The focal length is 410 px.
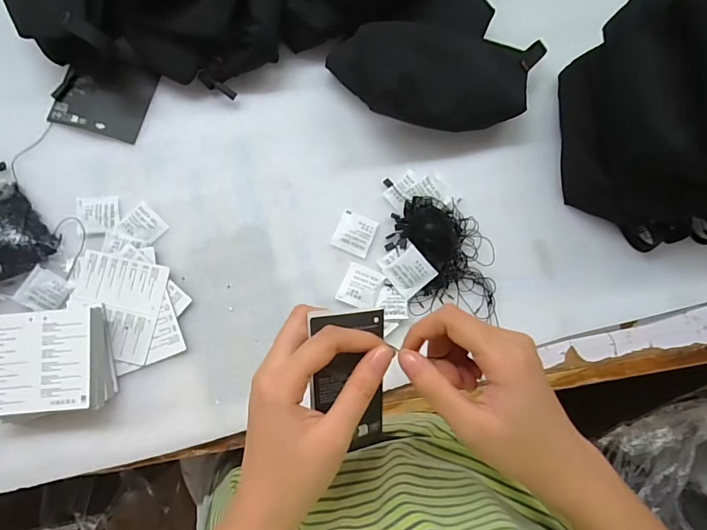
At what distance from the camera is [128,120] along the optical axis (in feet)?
1.469

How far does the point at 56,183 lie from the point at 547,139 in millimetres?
540

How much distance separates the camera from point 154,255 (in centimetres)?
41.9

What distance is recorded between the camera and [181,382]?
39.8 cm

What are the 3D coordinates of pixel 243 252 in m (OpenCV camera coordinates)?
(-0.116, -0.013, 0.429)

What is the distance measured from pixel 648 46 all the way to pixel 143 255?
518mm

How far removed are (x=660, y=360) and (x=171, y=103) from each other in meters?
0.600

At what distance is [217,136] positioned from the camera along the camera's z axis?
0.451 metres

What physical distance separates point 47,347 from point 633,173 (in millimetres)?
577

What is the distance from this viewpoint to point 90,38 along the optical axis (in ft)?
1.270

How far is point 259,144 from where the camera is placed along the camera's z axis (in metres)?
0.449

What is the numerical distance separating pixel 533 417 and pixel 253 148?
37.4 cm

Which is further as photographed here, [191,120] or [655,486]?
[655,486]

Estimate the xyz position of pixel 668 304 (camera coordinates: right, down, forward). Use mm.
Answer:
(338, 43, 434)

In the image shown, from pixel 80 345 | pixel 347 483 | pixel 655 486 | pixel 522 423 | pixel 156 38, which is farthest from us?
pixel 655 486

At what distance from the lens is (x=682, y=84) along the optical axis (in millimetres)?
345

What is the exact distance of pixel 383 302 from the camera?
415 millimetres

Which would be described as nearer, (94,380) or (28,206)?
(94,380)

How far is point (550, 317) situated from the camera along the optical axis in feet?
1.404

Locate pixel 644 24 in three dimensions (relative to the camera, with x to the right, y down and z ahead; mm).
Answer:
(263, -218, 366)

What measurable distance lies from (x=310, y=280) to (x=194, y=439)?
18.8 centimetres

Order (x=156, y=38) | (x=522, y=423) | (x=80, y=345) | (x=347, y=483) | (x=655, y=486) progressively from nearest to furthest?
(x=522, y=423) → (x=347, y=483) → (x=80, y=345) → (x=156, y=38) → (x=655, y=486)
